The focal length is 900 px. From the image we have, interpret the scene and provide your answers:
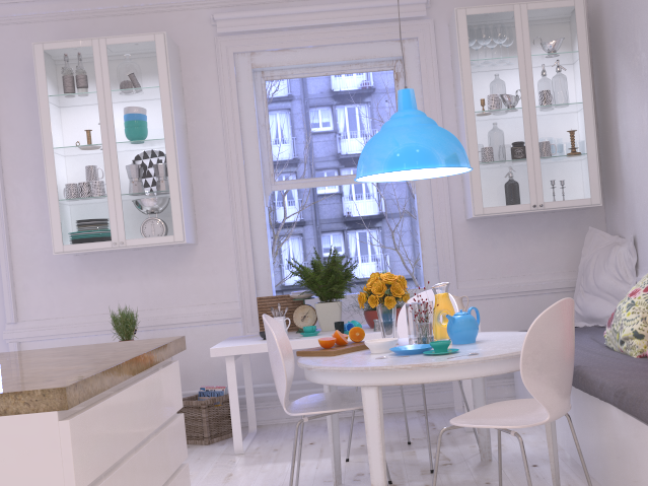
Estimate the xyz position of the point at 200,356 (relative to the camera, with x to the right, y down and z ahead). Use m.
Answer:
(-0.82, 0.76, 6.05)

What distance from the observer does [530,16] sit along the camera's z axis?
5607 millimetres

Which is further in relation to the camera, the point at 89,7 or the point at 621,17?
the point at 89,7

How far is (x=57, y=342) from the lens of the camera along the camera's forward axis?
240 inches

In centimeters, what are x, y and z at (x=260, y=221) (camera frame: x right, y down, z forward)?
(-42, -14, 609)

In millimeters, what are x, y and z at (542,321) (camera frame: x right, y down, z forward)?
(714, 256, 2898)

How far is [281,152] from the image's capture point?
6205 mm

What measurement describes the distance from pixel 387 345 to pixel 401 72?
285 centimetres

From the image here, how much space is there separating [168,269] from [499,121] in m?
2.37

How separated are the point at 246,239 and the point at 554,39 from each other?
2367 mm

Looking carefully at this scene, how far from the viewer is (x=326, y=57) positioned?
6.09 m

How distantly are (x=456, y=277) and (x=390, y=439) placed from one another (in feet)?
4.55

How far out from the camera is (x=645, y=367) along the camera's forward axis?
11.9ft

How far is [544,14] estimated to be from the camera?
5.60m

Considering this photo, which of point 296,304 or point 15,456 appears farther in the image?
point 296,304

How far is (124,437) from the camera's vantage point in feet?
7.00

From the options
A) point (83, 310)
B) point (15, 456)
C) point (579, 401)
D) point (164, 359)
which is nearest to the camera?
point (15, 456)

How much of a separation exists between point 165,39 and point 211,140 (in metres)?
0.72

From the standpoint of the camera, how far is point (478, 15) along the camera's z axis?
5.62 meters

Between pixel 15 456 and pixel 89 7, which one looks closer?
pixel 15 456

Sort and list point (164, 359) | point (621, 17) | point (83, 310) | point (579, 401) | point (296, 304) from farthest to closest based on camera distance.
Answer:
point (83, 310) > point (296, 304) > point (621, 17) > point (579, 401) > point (164, 359)

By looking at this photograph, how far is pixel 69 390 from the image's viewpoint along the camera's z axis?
5.89ft

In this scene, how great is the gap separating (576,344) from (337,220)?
4.91 metres
